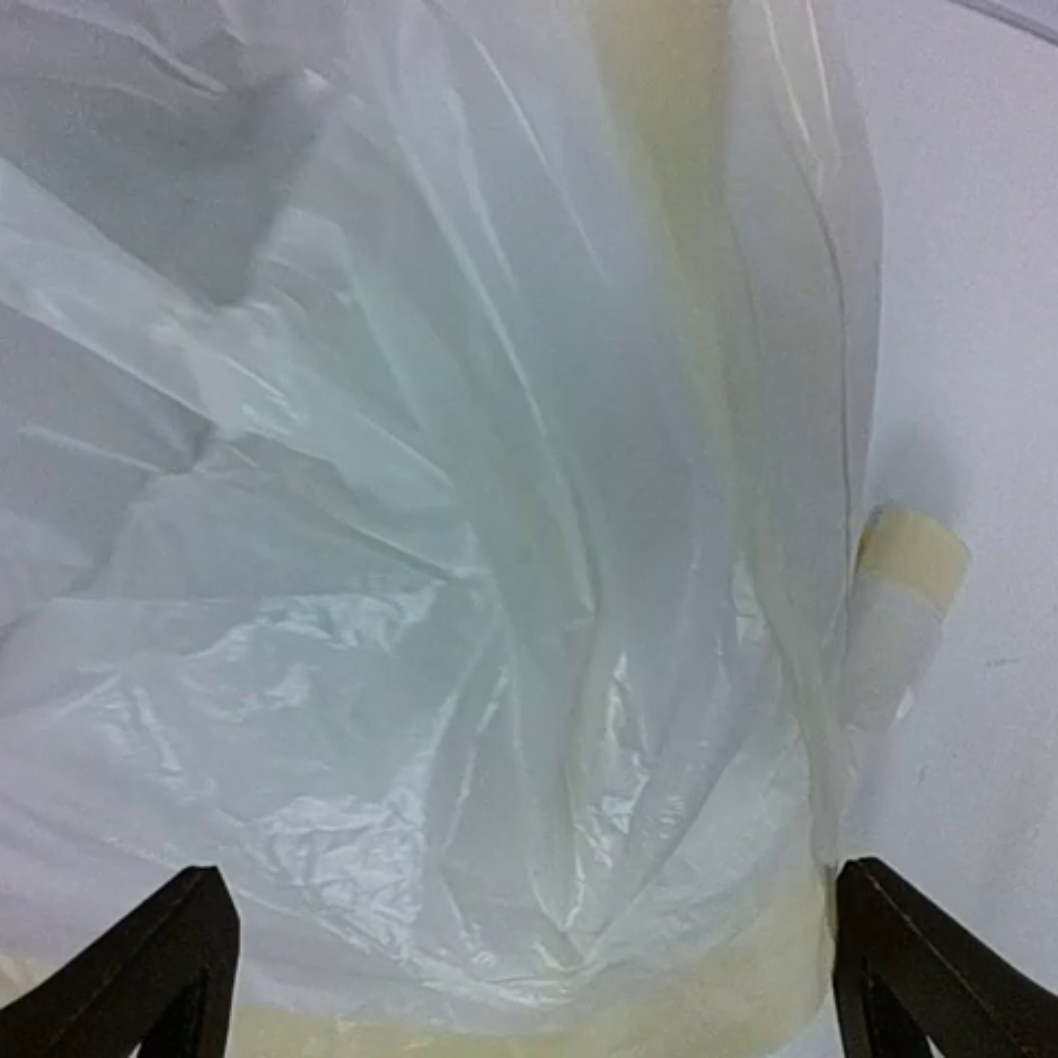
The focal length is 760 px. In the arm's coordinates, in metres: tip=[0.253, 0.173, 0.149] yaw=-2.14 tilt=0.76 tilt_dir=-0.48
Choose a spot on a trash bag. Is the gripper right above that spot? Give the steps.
Trash bag: pixel (503, 655)
Spot straight below the gripper: (568, 825)
Offset right in the picture ≈ -0.020 m
Offset up in the picture ≈ 0.054 m
Picture right, in the arm's axes = (cos(yaw), sin(yaw)) = (cos(-2.14), sin(-2.14)) = (-0.539, -0.842)
Picture up, in the arm's axes = (-sin(yaw), cos(yaw)) = (0.842, -0.539)
Move = offset right × picture right + offset up × picture up = -0.020 × (-0.539, -0.842) + 0.054 × (0.842, -0.539) = (0.056, -0.012) m
New position = tip + move = (0.253, 0.173) + (0.056, -0.012) = (0.309, 0.161) m
Distance to move = √(0.056² + (-0.012)²) = 0.057 m
Lined up (within 0.02 m)? 0.057 ≥ 0.02, so no
